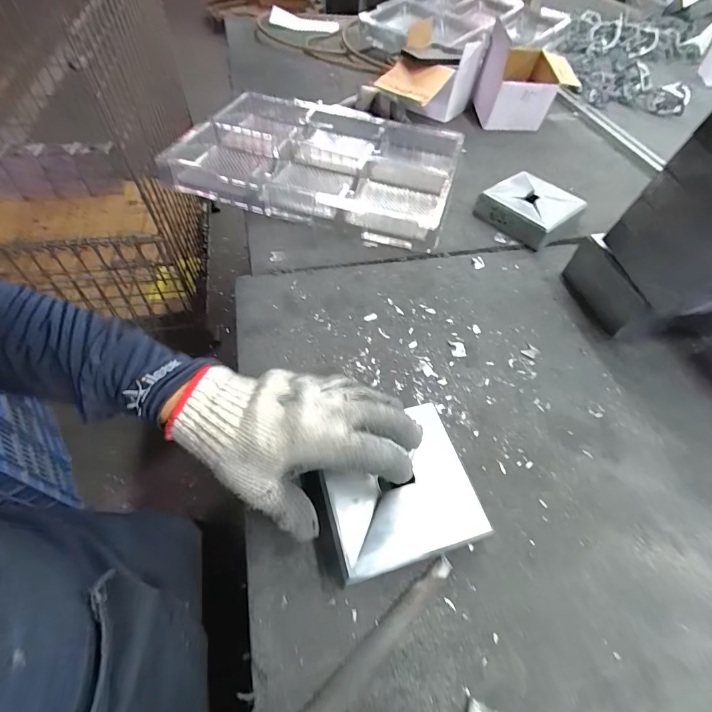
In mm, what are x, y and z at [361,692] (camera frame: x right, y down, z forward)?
(4, 243, 270)

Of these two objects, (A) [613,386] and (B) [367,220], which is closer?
(A) [613,386]

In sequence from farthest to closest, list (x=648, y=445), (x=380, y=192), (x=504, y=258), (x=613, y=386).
(x=380, y=192)
(x=504, y=258)
(x=613, y=386)
(x=648, y=445)

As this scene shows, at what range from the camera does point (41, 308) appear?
299mm

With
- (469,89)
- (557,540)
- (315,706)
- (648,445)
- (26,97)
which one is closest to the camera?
(315,706)

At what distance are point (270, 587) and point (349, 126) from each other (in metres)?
0.78

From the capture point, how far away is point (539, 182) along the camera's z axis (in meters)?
0.65

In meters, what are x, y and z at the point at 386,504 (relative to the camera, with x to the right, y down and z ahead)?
(0.025, 0.124, 0.313)

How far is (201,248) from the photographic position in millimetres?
1414

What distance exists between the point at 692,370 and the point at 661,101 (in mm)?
910

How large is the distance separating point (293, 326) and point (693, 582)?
0.47 meters

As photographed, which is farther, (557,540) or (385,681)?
(557,540)

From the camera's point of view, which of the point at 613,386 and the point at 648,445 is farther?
the point at 613,386

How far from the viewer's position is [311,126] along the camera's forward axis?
745 millimetres

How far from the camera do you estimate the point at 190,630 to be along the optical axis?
35.1cm

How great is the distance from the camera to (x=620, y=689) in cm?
27.9

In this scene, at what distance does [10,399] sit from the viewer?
954mm

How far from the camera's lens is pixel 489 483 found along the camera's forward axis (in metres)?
0.37

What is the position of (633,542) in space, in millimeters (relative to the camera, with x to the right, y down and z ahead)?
(255, 171, 342)

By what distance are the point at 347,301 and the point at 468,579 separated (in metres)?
0.34

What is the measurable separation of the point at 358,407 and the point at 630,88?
1213 millimetres

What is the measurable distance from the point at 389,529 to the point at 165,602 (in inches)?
8.95

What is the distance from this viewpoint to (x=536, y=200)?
0.60m
